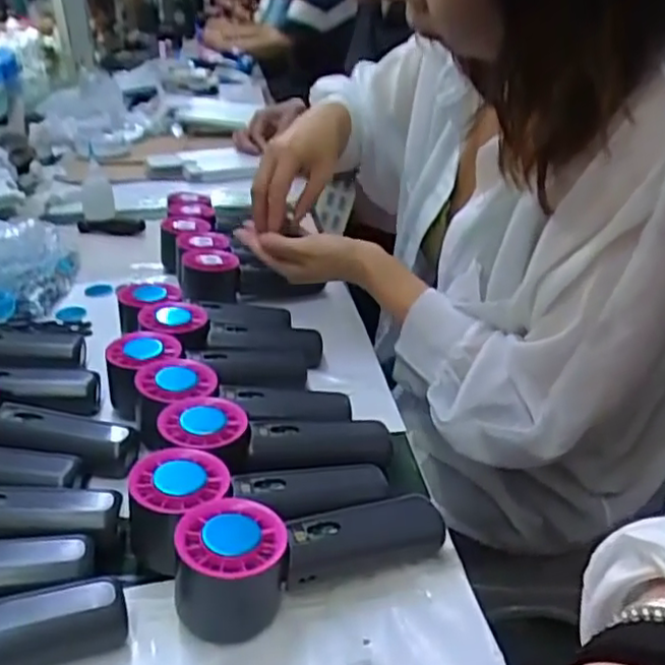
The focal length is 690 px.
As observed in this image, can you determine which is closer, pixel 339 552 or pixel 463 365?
pixel 339 552

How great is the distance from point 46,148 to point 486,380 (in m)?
1.115

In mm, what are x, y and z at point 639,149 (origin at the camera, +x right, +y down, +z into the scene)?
(208, -124, 466)

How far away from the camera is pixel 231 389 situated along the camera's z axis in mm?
502

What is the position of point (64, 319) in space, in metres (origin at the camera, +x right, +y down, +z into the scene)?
(-0.273, -0.013, 0.699)

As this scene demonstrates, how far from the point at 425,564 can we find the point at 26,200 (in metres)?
0.873

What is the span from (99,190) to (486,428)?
0.662m

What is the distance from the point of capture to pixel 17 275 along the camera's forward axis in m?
0.722

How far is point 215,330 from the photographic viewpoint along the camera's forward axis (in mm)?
594

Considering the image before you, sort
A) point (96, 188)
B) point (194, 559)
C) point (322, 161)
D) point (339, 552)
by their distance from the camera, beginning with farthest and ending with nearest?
point (96, 188), point (322, 161), point (339, 552), point (194, 559)

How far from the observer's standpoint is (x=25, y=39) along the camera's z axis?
8.135 ft

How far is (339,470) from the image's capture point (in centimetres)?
43.6

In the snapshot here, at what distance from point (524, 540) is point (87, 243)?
25.01 inches

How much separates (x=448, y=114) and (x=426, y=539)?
441mm

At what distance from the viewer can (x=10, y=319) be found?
0.689 metres

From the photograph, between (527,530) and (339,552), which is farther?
(527,530)

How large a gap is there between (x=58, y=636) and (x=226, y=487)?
113 mm

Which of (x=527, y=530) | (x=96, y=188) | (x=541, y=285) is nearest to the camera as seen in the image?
(x=541, y=285)

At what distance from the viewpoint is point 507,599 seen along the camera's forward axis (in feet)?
2.553

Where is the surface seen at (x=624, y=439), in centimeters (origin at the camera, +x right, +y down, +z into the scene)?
(27.2, 10.0, 64.0)

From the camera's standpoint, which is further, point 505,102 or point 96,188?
point 96,188

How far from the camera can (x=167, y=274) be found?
0.782 metres

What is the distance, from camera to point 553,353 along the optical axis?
0.529 meters
